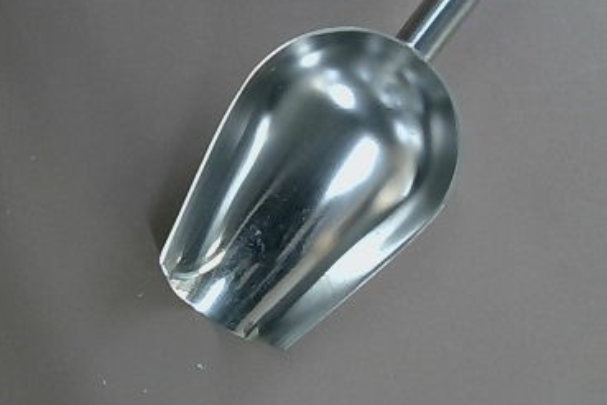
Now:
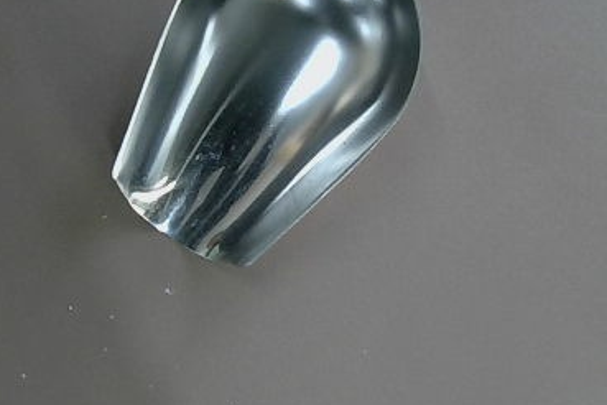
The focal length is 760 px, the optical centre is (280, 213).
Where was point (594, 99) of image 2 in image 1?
[596, 192]
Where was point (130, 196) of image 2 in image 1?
[172, 278]
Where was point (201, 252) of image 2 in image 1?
[240, 333]
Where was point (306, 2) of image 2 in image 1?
[350, 104]
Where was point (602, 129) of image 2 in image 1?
[603, 219]
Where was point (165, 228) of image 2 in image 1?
[203, 308]
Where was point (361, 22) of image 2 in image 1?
[398, 123]
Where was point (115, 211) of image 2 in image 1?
[154, 291]
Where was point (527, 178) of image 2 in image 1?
[535, 263]
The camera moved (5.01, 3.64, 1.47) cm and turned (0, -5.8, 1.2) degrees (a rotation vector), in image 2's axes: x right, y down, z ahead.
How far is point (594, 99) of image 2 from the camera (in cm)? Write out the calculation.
In image 1: (596, 192)
Lens distortion: small
Without the rotation = (596, 192) rotated by (0, 5.8, -1.2) degrees = (690, 183)
Disparity in x = 690 - 594 = 96 px
Pixels from centre = 690 - 280 = 410 px
Depth = (focal length * move right - pixels from centre * move ahead) / disparity = (760 * 5.01 - 410 * 1.47) / 96 = (3807.6 - 602.7) / 96 = 3204.9 / 96 = 33.4 cm
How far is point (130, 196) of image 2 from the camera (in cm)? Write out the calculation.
In image 1: (172, 278)
Lens distortion: small
Without the rotation = (172, 278) rotated by (0, 5.8, -1.2) degrees = (251, 279)
Disparity in x = 251 - 130 = 121 px
Pixels from centre = 251 - 280 = -29 px
Depth = (focal length * move right - pixels from centre * move ahead) / disparity = (760 * 5.01 - (-29) * 1.47) / 121 = (3807.6 - (-42.63)) / 121 = 3850.23 / 121 = 31.8 cm
